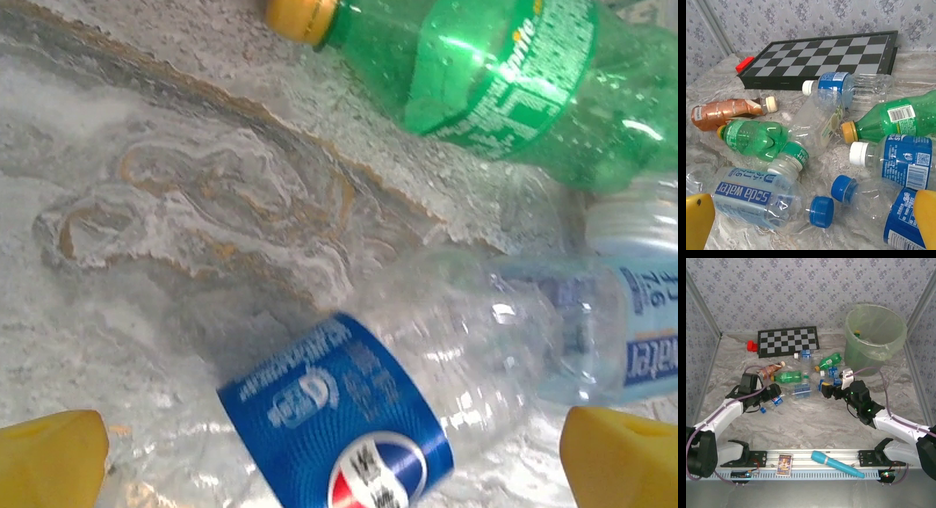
Give the vertical distance between the gripper's pointing direction and the green bottle near <505, 72> in the hand-mounted camera view. Report lengths in millimeters.
It's 65 millimetres up.
Along the line the hand is pointing, how far ahead of the fingertips does the green bottle near <505, 72> lie in millimeters?
Around 74 millimetres to go.
Give me the side offset to the green bottle near <505, 72>, measured from the fingertips. Report lengths in millimeters.
About 50 millimetres right.
